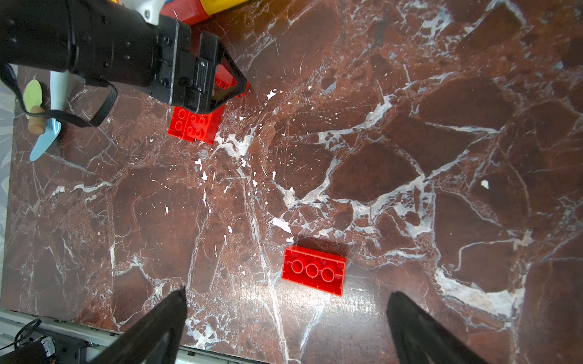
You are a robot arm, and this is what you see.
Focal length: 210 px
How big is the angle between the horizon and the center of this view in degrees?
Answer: around 71 deg
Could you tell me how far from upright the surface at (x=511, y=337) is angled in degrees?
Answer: around 90 deg
